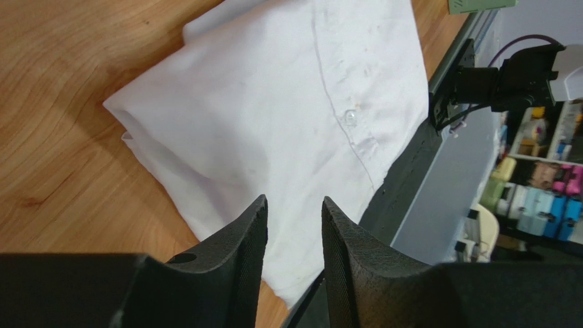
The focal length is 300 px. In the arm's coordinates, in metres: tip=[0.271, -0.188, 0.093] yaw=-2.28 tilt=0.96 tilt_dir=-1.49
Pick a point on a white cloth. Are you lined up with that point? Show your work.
White cloth: pixel (278, 112)
Where the gripper would land if it went straight down: (237, 182)
Offset right in the picture ≈ 0.034 m
Offset up in the picture ≈ 0.041 m
Picture right, in the arm's axes = (cos(yaw), sin(yaw)) = (cos(-2.28), sin(-2.28)) = (-0.651, -0.759)
Picture up, in the arm's axes = (-sin(yaw), cos(yaw)) = (0.759, -0.651)
Move = offset right × picture right + offset up × picture up = 0.034 × (-0.651, -0.759) + 0.041 × (0.759, -0.651) = (0.009, -0.052) m
Goal = tip + move = (0.271, -0.188) + (0.009, -0.052) = (0.280, -0.240) m
Length of the move = √(0.009² + (-0.052)²) = 0.053 m
Lined up (within 0.02 m)? 0.053 ≥ 0.02, so no
